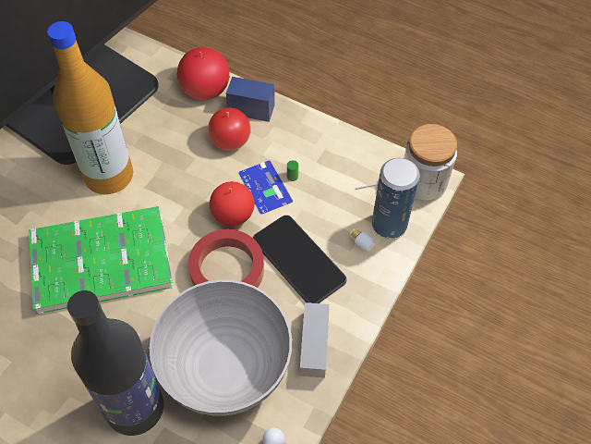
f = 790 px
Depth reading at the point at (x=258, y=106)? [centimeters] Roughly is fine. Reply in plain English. That's 124 cm.
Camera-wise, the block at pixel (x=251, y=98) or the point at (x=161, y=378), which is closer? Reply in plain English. The point at (x=161, y=378) is nearer.
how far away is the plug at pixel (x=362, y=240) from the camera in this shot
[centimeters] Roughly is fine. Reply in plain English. Estimated at 113 cm.
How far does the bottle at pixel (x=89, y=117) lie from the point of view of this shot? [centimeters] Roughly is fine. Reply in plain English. 104 cm.
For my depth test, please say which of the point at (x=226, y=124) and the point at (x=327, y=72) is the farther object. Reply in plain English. The point at (x=327, y=72), by depth.
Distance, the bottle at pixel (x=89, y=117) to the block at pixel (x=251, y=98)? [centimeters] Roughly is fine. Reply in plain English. Around 28 cm.
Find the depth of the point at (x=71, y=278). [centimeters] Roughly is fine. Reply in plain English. Around 110 cm.
